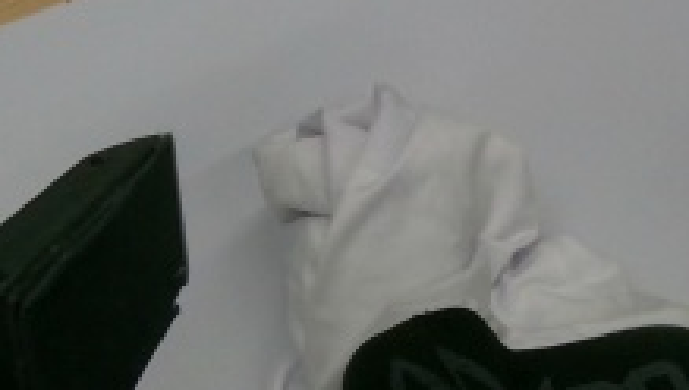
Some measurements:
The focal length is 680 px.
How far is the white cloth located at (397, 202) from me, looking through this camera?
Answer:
Roughly 0.181 metres.
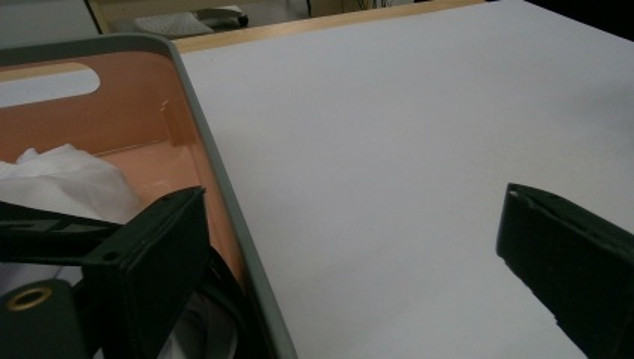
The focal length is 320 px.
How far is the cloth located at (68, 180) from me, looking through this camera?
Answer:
Roughly 0.152 metres.
